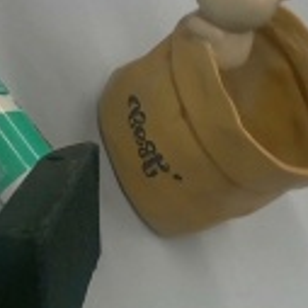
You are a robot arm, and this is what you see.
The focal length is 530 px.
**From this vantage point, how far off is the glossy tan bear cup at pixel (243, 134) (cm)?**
16.4

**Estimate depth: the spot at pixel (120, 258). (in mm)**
210

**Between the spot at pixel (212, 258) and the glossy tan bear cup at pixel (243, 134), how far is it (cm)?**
8.6

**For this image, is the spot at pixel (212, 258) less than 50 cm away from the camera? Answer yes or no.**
yes

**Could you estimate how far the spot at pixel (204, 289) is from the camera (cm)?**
22.3

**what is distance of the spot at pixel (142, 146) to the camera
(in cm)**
19.6

